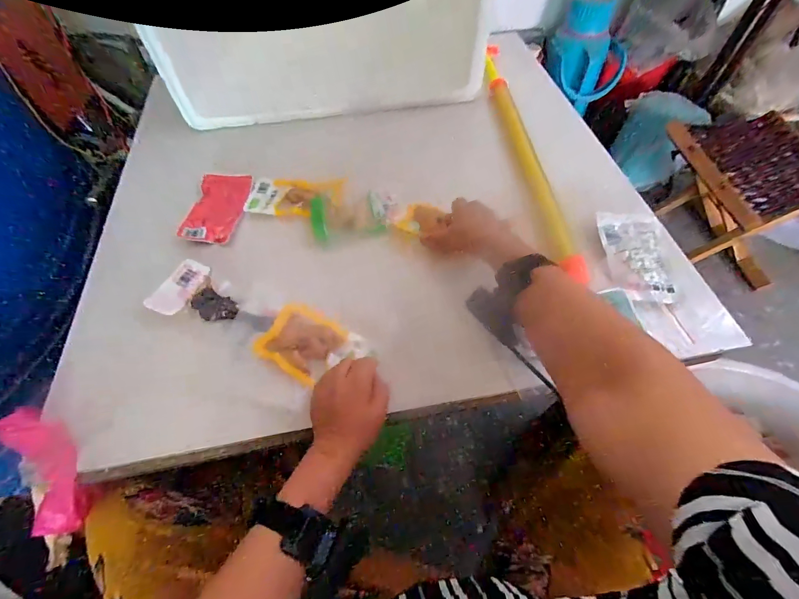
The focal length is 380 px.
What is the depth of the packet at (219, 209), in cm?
57.3
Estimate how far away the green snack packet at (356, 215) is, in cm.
55.6
